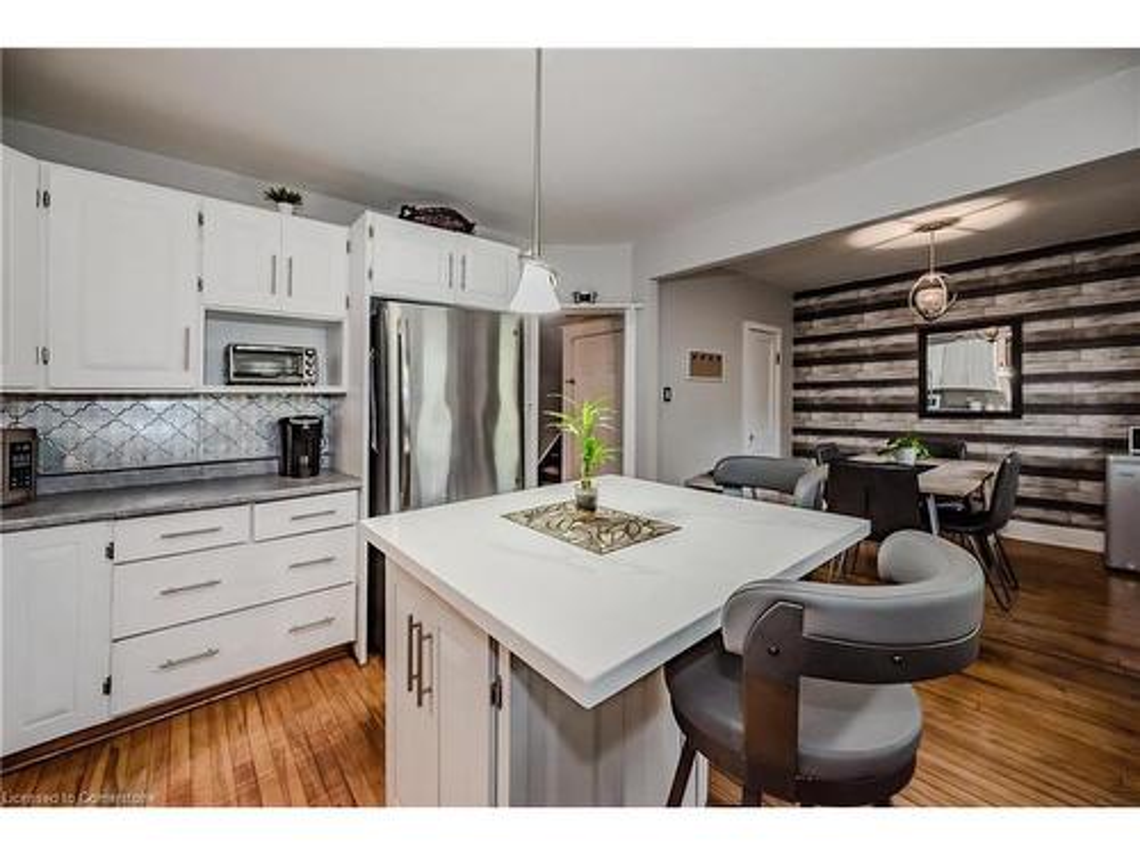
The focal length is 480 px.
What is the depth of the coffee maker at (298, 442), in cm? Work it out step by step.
Endpoints: (300, 414), (300, 477)
Real size ≈ 32.0 cm
Apparent size = 477 - 414 = 63 px
Depth = focal length · real size / apparent size = 480 · 32.0 / 63 = 243.8 cm
